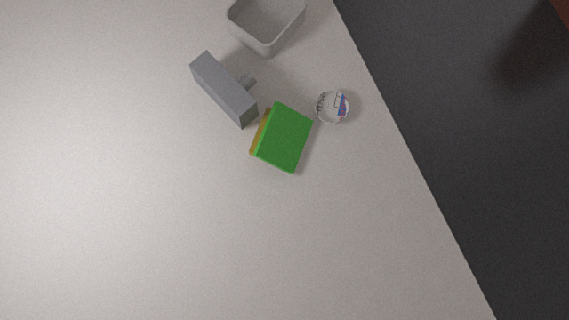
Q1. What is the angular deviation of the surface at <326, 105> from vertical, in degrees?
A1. about 90 degrees

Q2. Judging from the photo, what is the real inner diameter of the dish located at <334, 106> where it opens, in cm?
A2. about 7.3 cm

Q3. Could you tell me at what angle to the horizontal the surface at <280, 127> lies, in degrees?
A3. about 29 degrees

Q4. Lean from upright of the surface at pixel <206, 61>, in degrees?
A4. about 90 degrees

